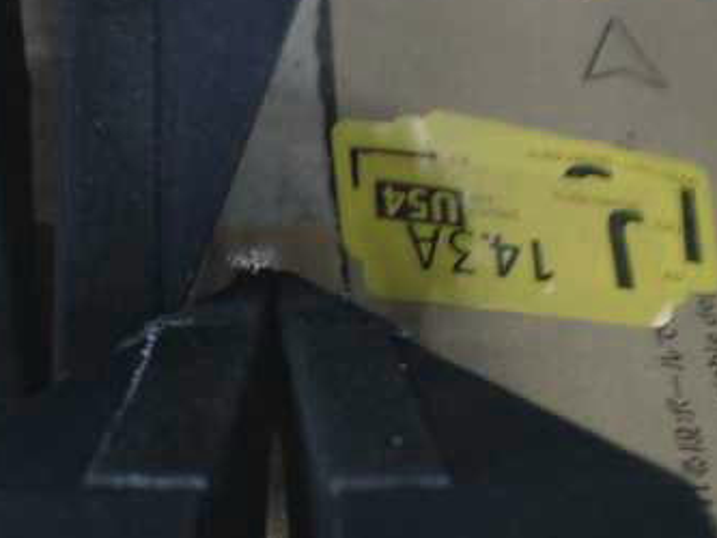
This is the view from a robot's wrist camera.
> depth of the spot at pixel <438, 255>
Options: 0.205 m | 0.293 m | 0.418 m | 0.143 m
0.205 m
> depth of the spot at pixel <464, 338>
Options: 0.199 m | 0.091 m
0.199 m
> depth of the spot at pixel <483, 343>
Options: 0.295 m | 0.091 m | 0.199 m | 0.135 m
0.199 m
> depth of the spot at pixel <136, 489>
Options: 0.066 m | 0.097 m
0.097 m
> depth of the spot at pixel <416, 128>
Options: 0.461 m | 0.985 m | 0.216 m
0.216 m
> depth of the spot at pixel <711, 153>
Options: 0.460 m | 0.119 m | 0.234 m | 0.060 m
0.234 m
